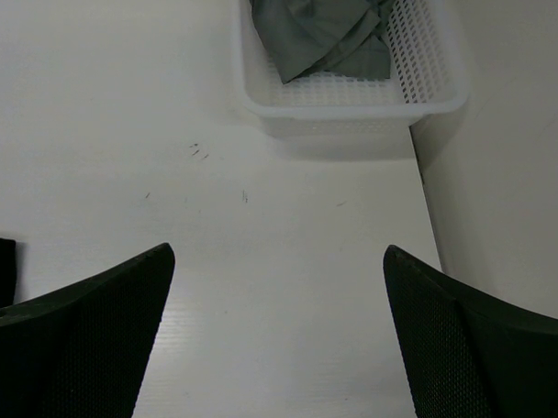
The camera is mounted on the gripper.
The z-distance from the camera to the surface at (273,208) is 44.2 centimeters.
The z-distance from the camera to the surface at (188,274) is 40.9 centimeters.
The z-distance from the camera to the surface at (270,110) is 37.3 centimeters.
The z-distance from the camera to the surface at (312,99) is 49.6 centimeters.
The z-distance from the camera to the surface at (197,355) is 38.0 centimeters.
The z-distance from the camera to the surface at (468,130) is 41.7 centimeters.
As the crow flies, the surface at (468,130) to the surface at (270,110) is 23.8 centimeters.
